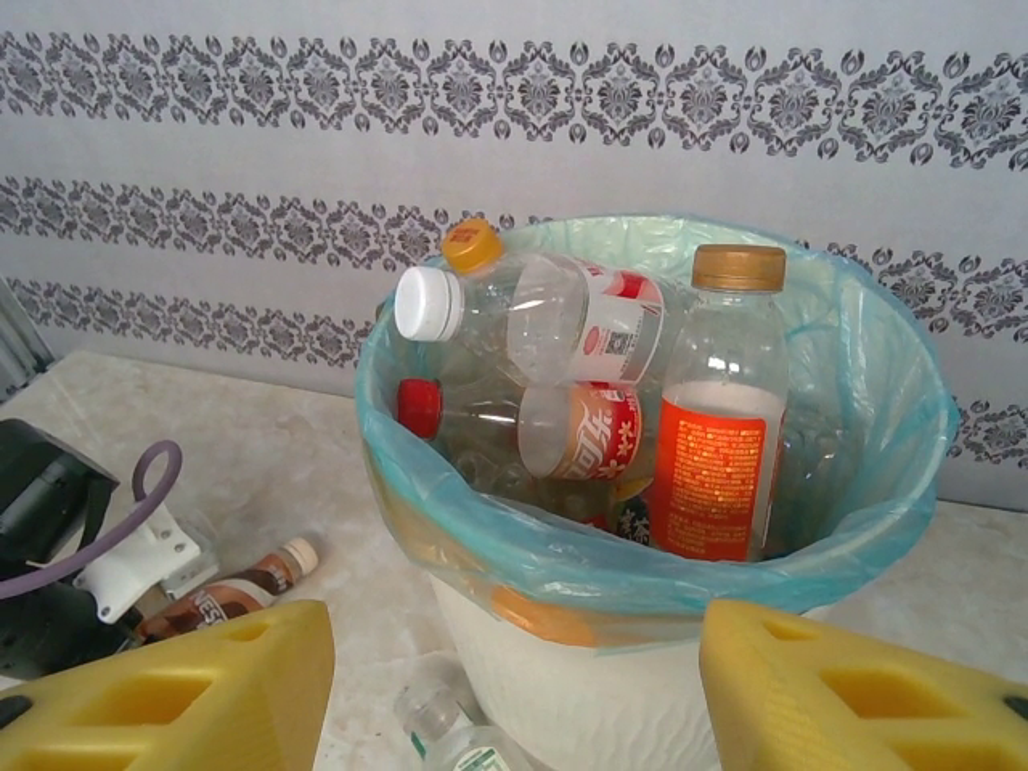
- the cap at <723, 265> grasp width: 0.02 metres
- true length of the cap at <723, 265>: 0.04 metres
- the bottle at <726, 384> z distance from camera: 0.29 metres
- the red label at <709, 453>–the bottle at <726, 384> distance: 0.03 metres
